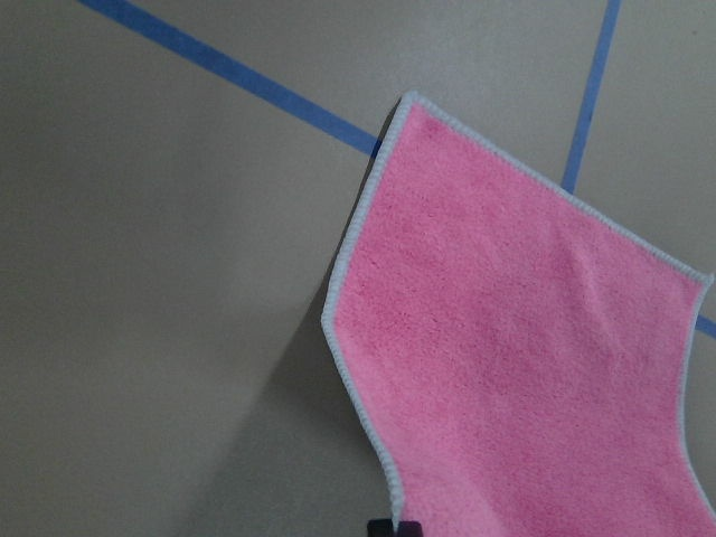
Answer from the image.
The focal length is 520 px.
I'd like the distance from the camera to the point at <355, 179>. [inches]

Roughly 10.3 inches.

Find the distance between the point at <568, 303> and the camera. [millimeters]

Close to 303 millimeters.

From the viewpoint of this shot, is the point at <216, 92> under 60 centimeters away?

yes

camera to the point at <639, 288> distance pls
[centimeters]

Depth: 33.2 centimeters.

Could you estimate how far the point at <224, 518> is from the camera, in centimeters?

Estimated at 22.8 centimeters.

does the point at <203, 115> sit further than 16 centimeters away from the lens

yes

